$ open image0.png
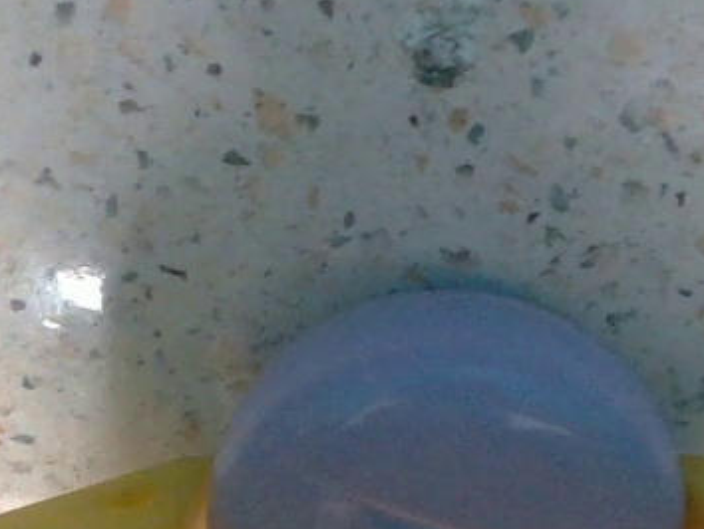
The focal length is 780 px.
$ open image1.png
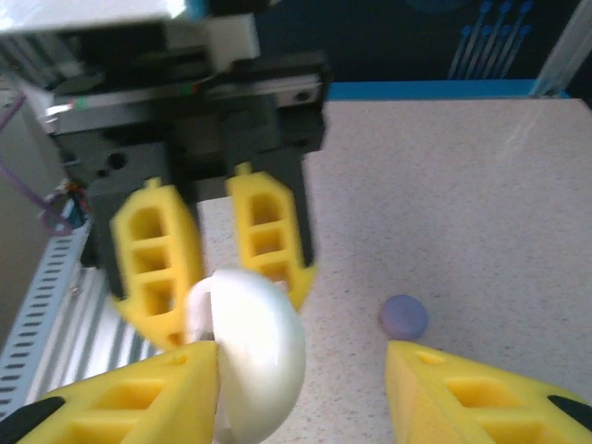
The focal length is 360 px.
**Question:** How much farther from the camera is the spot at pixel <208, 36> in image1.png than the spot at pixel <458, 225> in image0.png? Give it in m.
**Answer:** 0.03 metres.

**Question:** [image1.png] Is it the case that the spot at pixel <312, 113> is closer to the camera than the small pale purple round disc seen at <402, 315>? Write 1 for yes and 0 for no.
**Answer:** 1

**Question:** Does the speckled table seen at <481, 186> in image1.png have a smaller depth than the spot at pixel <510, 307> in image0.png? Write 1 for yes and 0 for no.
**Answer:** 0

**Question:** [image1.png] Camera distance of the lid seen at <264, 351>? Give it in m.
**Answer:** 0.09 metres.

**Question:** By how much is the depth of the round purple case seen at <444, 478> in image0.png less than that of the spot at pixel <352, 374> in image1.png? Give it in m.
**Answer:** 0.29 metres.

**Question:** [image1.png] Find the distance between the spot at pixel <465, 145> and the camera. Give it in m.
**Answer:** 0.59 metres.

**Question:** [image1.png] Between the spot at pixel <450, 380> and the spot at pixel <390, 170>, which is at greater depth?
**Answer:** The spot at pixel <390, 170>.

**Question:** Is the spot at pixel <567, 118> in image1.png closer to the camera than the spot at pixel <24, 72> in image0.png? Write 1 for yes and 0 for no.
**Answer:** 0

